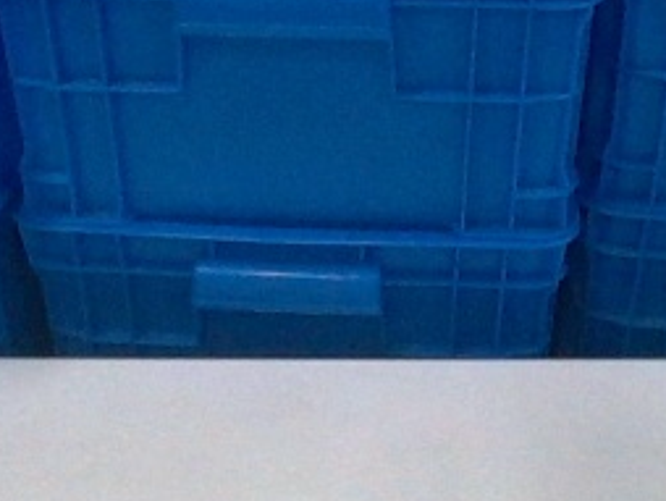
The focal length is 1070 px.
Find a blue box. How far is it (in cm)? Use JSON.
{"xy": [363, 77], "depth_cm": 53.5}
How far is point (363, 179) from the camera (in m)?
0.567
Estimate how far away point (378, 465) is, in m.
0.498
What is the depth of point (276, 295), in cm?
58.6
